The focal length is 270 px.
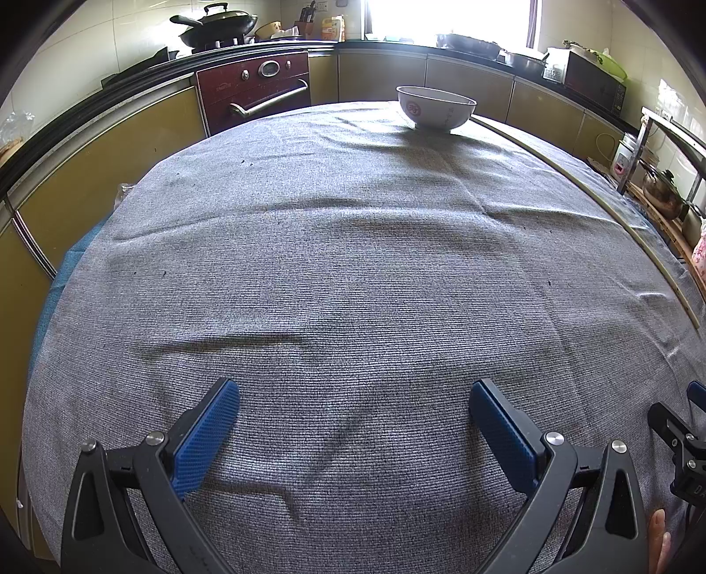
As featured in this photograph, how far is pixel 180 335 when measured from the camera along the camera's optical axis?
0.127m

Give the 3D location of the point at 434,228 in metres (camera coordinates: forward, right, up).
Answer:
(0.177, 0.057, 0.051)

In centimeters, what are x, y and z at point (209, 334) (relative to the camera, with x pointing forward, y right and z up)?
(12.8, -7.5, -1.7)

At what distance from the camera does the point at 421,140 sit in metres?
0.285

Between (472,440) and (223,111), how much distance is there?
0.687 m

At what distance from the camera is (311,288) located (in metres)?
0.145

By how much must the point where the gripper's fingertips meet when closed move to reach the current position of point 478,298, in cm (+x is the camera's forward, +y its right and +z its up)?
(1.1, 7.2, 3.7)

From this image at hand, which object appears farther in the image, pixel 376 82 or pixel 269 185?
pixel 376 82

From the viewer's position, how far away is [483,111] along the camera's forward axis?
3.079 ft

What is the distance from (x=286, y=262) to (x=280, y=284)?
16 millimetres

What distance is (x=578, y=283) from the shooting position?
0.491ft

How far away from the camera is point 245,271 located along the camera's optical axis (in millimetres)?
154

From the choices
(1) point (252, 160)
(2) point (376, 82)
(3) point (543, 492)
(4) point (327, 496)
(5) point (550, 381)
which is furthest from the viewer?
(2) point (376, 82)

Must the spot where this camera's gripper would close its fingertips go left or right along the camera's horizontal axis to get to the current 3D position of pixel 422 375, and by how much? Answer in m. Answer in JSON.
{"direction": "right", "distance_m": 0.032}

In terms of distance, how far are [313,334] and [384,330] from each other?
34mm

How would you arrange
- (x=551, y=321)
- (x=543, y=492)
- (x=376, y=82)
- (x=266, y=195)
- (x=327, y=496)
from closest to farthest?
(x=543, y=492) < (x=327, y=496) < (x=551, y=321) < (x=266, y=195) < (x=376, y=82)

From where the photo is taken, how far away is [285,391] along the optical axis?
11.2 cm

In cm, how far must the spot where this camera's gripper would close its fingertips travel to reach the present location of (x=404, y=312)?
4.1

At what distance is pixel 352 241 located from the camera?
0.168m

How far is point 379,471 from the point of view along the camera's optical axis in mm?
92

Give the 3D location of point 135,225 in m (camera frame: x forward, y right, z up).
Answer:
(0.194, -0.212, 0.076)

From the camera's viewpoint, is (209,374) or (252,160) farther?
(252,160)

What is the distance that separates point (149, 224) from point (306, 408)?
0.224 m

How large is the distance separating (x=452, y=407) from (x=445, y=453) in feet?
0.069

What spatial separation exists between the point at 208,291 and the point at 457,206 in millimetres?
190

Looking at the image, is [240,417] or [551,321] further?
[551,321]

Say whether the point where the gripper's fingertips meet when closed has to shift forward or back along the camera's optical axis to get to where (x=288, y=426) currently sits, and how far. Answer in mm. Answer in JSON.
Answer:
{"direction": "back", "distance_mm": 27}
